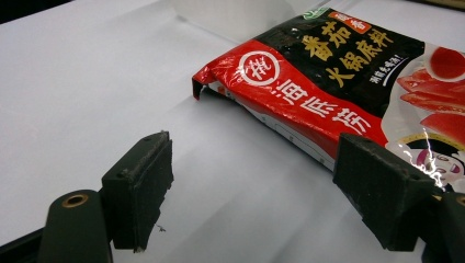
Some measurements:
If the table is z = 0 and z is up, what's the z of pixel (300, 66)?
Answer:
0.029 meters
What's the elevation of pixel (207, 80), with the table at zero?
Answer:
0.025 meters
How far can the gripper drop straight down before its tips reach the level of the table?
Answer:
0.033 meters
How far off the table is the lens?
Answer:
0.125 meters
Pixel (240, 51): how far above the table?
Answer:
0.036 meters
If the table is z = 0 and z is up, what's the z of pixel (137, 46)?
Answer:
0.000 meters
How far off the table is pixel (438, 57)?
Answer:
0.027 meters
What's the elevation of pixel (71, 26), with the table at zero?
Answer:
0.000 meters
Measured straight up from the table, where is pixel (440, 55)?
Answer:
0.027 meters
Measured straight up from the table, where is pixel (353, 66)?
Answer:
0.024 meters
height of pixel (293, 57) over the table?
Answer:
0.032 meters
